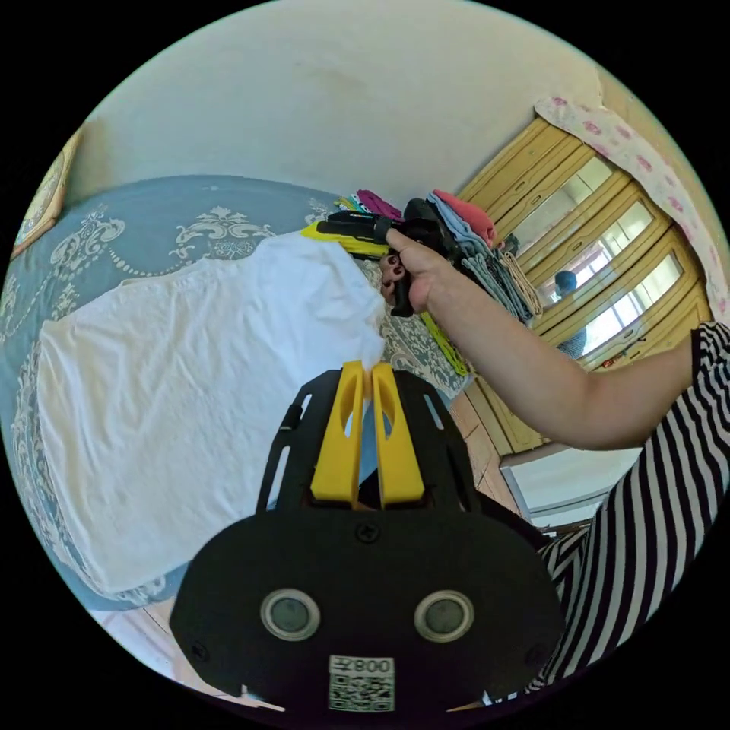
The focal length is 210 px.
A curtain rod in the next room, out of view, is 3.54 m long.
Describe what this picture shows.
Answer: A person in a striped top uses hand-held grippers to handle a white garment spread out on a bed, with a pile of colourful clothes and a wooden wardrobe nearby.
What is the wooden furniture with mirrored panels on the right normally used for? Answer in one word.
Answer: Storage
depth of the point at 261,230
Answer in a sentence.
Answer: From where the picture was taken, the point at 261,230 is about 45.6 centimeters away.
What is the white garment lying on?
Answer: The patterned bed cover
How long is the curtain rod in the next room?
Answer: The curtain rod is 3.54 m long.
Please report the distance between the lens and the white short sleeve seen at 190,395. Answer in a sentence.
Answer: Relative to the camera, the white short sleeve seen at 190,395 sits at a depth of 22.2 centimeters.
